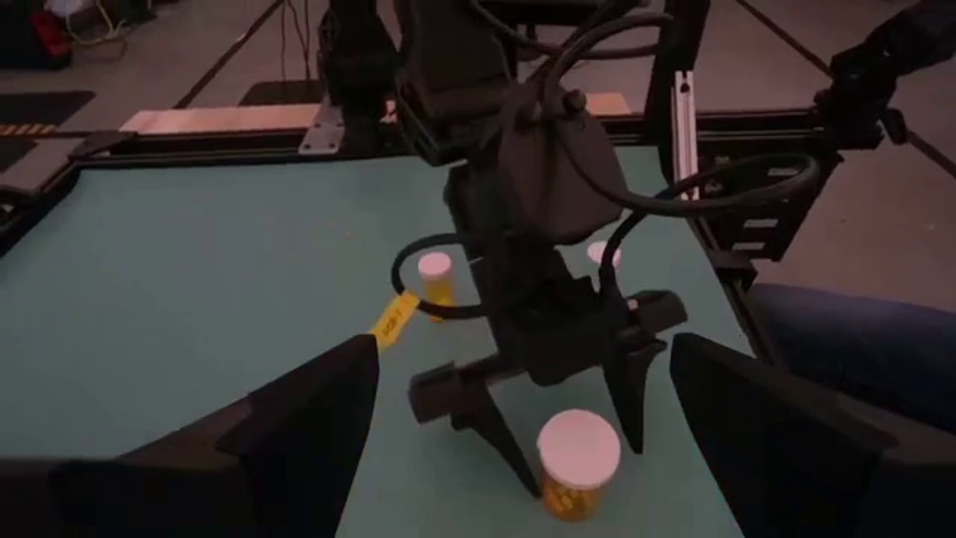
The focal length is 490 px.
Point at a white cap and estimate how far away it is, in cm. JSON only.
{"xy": [578, 443], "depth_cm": 27.0}
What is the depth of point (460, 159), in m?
0.281
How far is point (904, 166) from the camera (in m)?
1.957
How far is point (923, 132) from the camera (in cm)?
216.4
